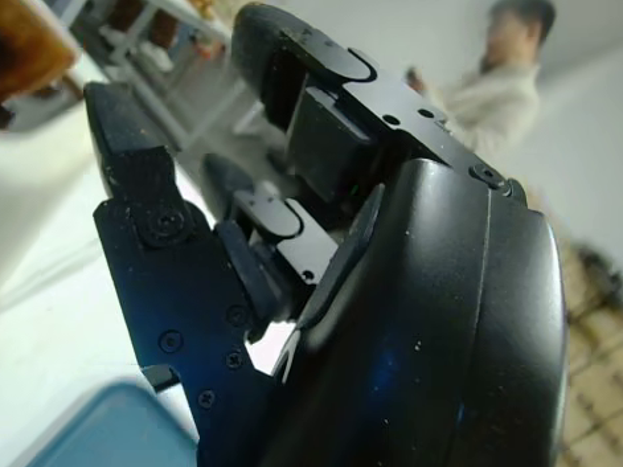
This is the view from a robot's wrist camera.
- Say the depth of the point at column 50, row 228.
A: 32 cm
B: 55 cm
- A
- Say the depth of the point at column 62, row 8.
A: 90 cm
B: 260 cm
C: 153 cm
- A
- Where along the depth axis is the point at column 449, row 56, counting from the camera?
A: 215 cm
B: 301 cm
- B
